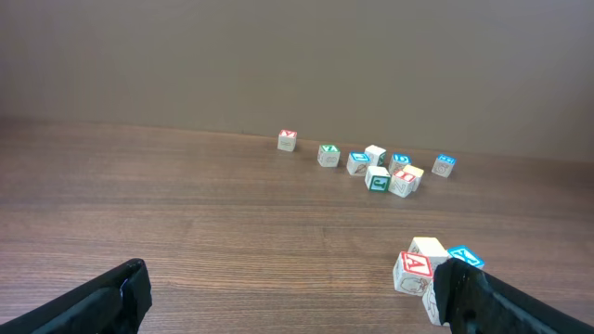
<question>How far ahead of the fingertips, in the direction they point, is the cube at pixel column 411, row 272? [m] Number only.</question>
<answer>0.151</answer>
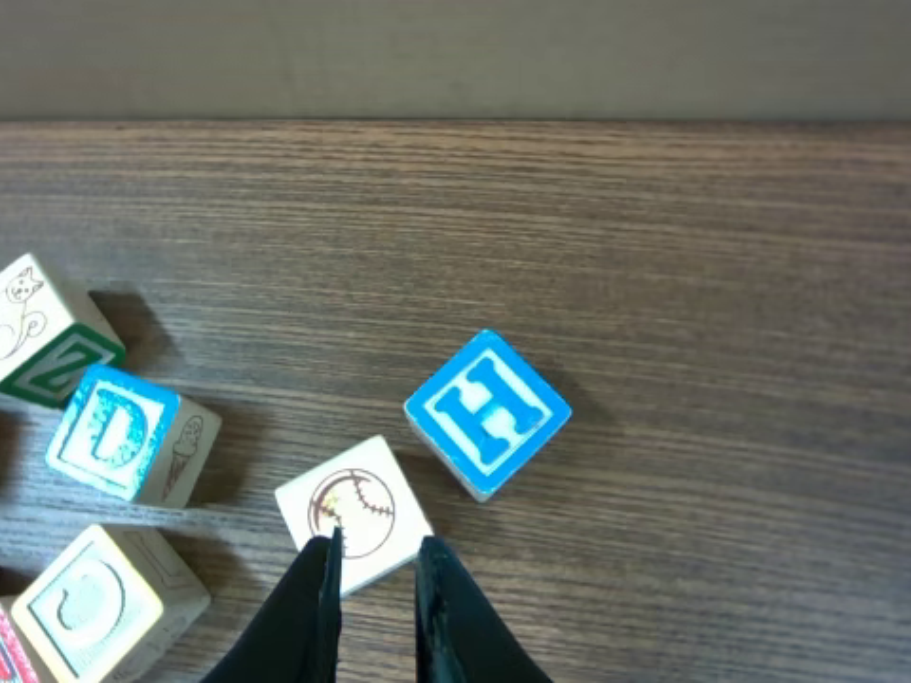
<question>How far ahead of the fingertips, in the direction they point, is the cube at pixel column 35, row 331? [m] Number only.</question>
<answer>0.084</answer>
